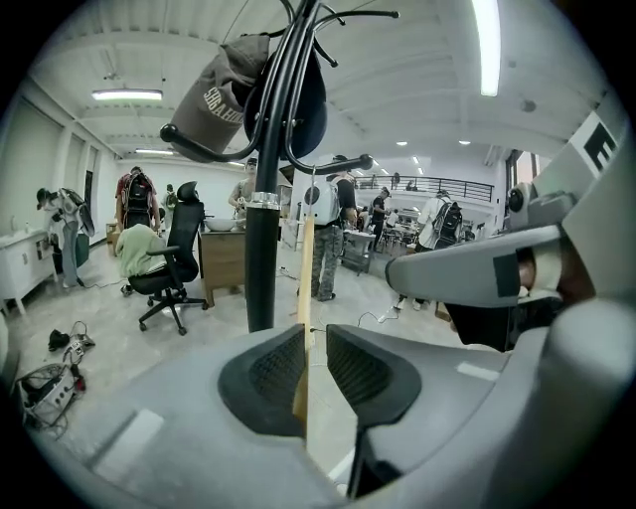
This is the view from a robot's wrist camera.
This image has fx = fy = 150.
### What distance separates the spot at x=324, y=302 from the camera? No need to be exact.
~6 feet

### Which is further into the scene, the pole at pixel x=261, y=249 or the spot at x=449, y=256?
the pole at pixel x=261, y=249

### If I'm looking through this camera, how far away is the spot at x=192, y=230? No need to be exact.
~3 feet

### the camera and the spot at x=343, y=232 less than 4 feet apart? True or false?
false

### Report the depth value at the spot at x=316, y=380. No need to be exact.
~3 feet

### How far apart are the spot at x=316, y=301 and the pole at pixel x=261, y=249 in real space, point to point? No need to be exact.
~6 feet

